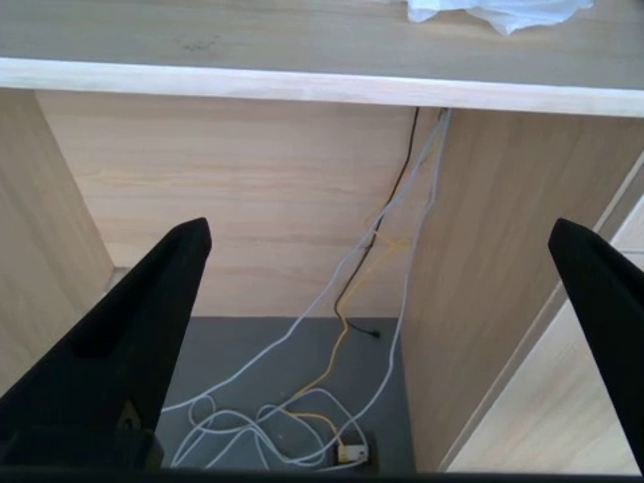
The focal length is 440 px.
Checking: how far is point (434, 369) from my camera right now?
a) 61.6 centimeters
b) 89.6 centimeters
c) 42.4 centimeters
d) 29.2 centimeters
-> b
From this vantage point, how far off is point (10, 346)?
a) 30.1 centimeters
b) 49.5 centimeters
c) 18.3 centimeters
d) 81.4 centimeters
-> d
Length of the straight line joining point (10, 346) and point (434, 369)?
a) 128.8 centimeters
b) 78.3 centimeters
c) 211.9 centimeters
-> b
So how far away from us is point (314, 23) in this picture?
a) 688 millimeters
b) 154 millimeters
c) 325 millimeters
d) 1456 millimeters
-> c
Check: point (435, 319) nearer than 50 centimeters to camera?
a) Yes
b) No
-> b
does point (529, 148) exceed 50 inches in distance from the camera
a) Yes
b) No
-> b
